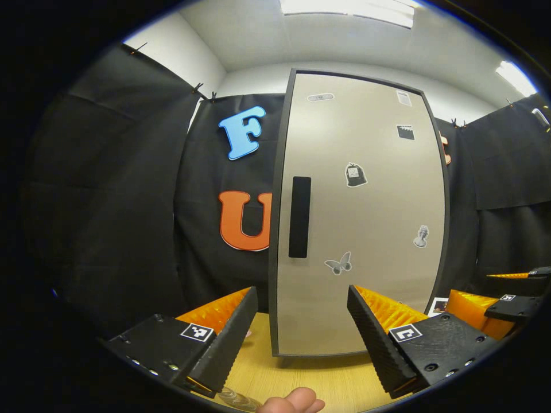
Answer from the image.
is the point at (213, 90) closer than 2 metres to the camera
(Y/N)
Y
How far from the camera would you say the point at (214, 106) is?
About 0.903 metres
